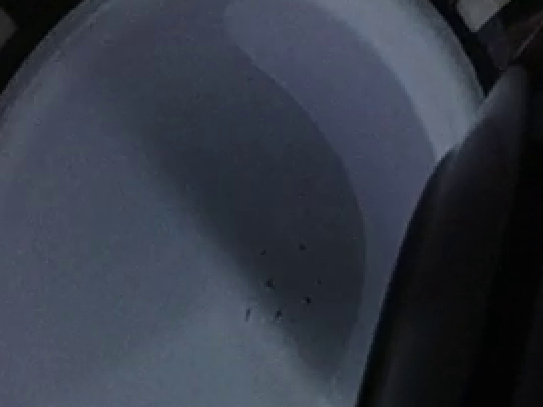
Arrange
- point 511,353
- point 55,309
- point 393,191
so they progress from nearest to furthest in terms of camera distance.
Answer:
1. point 511,353
2. point 55,309
3. point 393,191

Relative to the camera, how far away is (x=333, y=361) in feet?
0.590

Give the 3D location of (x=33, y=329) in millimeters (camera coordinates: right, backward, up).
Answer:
(-46, -129, -23)

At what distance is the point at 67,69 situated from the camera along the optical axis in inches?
4.80

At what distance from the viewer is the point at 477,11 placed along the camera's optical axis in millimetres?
177

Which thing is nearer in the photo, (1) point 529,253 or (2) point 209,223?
(1) point 529,253

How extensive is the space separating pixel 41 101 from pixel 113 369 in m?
0.057

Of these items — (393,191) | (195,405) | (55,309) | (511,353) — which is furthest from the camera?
(393,191)

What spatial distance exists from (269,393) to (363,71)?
8.2 cm

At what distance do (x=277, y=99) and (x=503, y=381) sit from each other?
4.19 inches

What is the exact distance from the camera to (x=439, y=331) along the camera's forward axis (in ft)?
0.233

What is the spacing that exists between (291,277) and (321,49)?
5.4 cm

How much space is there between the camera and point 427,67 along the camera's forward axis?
17.9cm

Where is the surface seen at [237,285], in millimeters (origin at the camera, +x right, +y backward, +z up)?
(-8, -158, -18)

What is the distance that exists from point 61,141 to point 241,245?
4.9 centimetres

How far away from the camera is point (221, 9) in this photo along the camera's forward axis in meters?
0.140

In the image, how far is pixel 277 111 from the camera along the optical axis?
156mm

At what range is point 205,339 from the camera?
15.6 cm

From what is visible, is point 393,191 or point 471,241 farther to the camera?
point 393,191

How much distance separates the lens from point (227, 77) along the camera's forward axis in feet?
0.479

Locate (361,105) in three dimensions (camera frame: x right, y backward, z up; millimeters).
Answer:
(21, -170, 24)

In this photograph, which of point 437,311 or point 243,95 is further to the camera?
point 243,95
